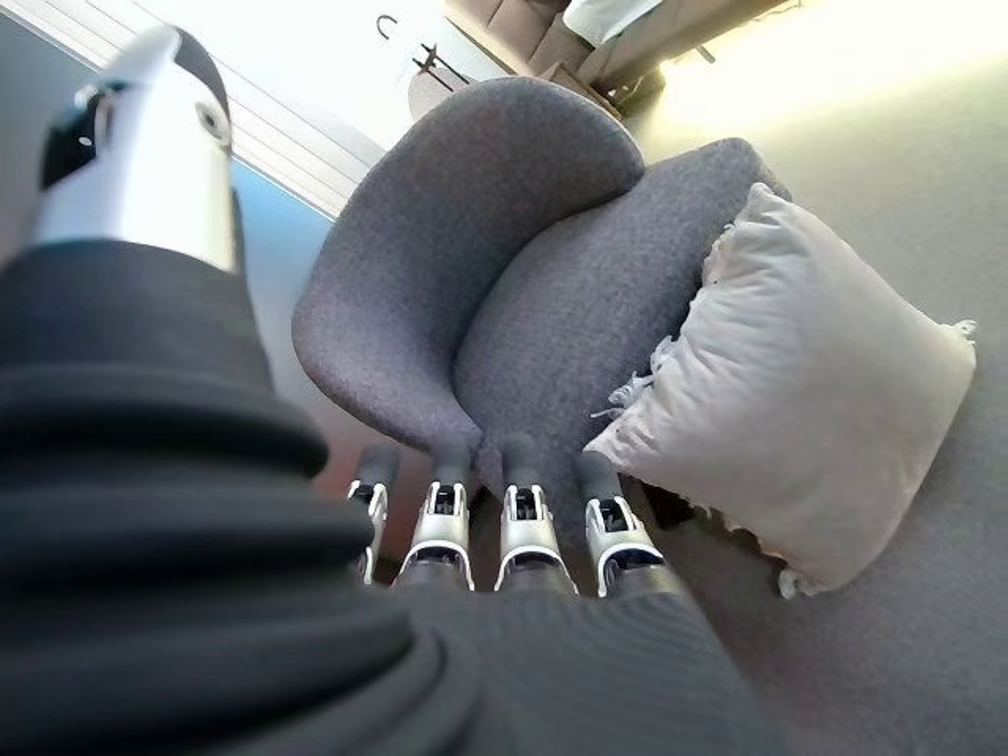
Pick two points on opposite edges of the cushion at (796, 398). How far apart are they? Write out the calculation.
Actual span ≈ 35.2 cm
Edge pixels: (718, 514), (879, 277)
Apparent span = √((879 - 718)² + (514 - 277)²) = 287 px
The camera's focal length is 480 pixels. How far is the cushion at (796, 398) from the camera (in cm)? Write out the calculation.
Depth = focal length × actual span / apparent span = 480 × 35.2 / 287 = 58.9 cm
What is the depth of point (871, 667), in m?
0.610
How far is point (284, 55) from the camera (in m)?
1.875
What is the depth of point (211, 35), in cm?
178.8
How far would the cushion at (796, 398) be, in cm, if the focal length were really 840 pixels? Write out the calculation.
Depth = focal length × actual span / apparent span = 840 × 35.2 / 287 = 103.0 cm
